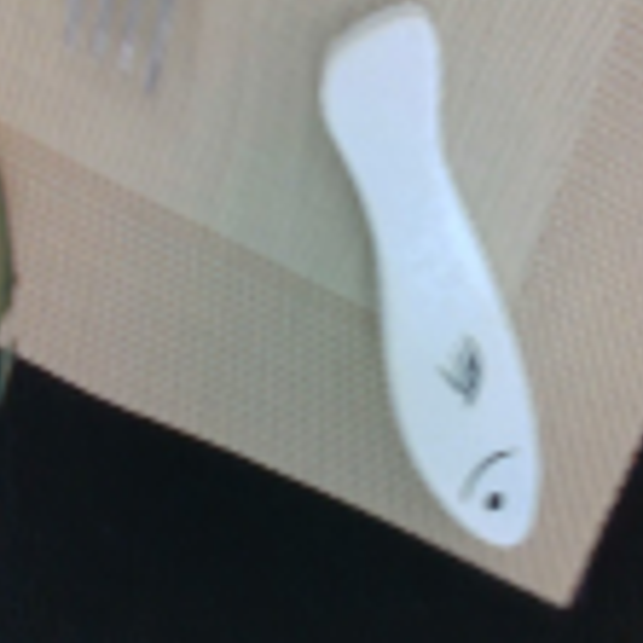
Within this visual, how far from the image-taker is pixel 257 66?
0.154 meters

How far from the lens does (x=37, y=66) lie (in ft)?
0.512

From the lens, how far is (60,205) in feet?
0.538

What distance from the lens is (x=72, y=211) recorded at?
0.164 metres

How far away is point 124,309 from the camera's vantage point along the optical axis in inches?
6.77

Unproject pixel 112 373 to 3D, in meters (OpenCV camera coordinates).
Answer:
(-0.052, 0.010, 0.177)

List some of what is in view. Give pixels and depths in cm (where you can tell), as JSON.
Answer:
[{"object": "white fish", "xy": [425, 309]}, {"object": "beige woven mat", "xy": [165, 327], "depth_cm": 17.4}]

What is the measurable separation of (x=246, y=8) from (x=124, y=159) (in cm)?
3.8

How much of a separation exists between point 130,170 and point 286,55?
0.041 m

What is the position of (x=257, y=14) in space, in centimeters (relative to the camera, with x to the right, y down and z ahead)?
(-1.3, -4.8, 15.0)

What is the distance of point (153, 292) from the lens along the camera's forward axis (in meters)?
0.171

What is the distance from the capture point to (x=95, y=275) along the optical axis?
6.66 inches

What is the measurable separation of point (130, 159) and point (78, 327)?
35 mm

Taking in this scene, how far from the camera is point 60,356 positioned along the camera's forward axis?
0.576 ft

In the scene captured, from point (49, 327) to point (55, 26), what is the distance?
0.053m
